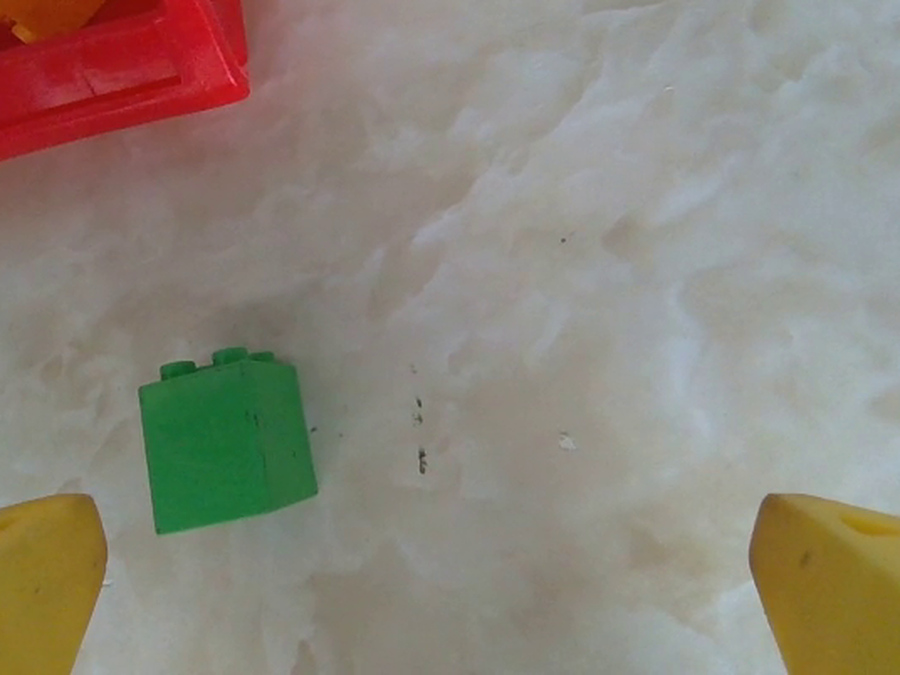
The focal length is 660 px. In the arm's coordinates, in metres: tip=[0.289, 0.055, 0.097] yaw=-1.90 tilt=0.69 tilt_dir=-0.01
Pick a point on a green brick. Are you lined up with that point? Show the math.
Green brick: at (225, 442)
Going straight down, the gripper lands at: (509, 473)
Offset right in the picture: about -0.066 m
Offset up in the picture: about 0.009 m
Picture right, in the arm's axes = (cos(yaw), sin(yaw)) = (cos(-1.90), sin(-1.90)) = (-0.323, -0.946)
Picture up, in the arm's axes = (-sin(yaw), cos(yaw)) = (0.946, -0.323)
Move = offset right * picture right + offset up * picture up = -0.066 * (-0.323, -0.946) + 0.009 * (0.946, -0.323) = (0.030, 0.060) m
Goal = tip + move = (0.289, 0.055) + (0.030, 0.060) = (0.319, 0.115) m
Length of the move = sqrt(0.030^2 + 0.060^2) = 0.067 m
Lined up (within 0.02 m)? 0.067 >= 0.02, so no
